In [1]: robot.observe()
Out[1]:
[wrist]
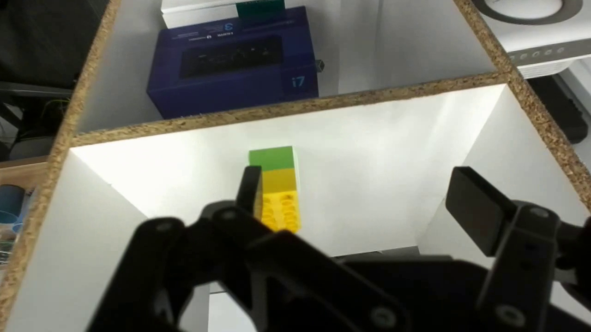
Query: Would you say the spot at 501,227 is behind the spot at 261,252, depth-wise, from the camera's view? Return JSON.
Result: {"answer": true}
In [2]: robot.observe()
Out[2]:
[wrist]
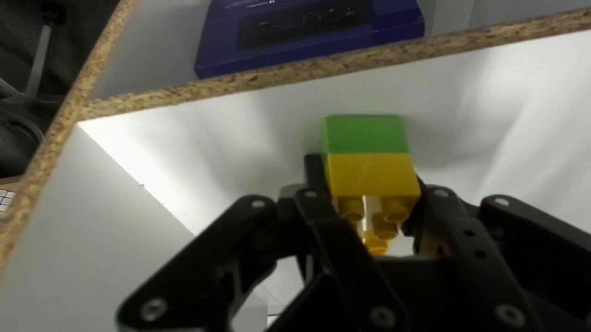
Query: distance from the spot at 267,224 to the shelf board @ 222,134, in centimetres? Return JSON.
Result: {"answer_cm": 6.4}
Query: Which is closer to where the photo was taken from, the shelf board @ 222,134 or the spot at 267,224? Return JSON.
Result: {"answer": "spot at 267,224"}
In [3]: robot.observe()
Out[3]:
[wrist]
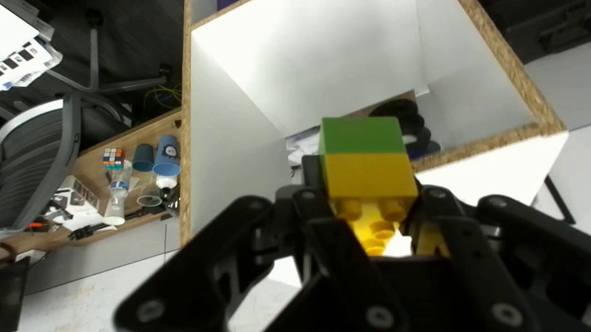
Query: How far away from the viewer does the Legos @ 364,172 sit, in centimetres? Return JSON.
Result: {"answer_cm": 13.7}
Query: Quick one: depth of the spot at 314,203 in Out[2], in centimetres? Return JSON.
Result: {"answer_cm": 11.9}
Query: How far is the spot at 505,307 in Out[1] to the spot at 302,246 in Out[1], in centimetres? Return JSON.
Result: {"answer_cm": 4.7}
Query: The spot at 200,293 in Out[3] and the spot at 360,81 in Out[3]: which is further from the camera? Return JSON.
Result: {"answer": "spot at 360,81 in Out[3]"}
